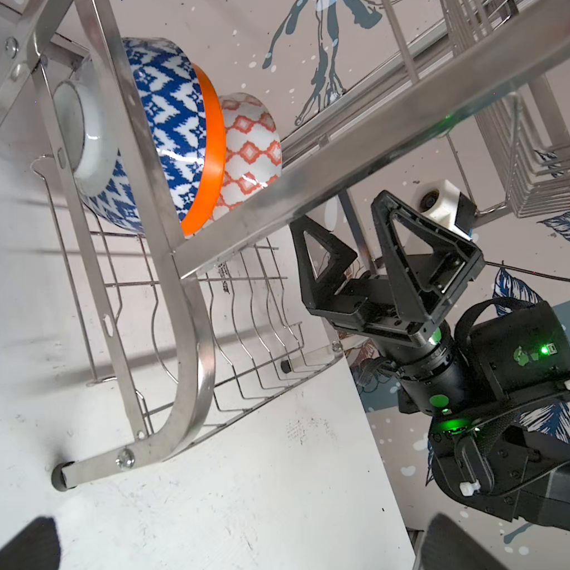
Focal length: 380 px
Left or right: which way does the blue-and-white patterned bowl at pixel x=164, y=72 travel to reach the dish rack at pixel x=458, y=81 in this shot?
right

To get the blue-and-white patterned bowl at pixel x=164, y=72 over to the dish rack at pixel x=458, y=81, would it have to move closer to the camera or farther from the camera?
closer

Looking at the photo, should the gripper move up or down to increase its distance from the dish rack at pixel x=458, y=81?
down

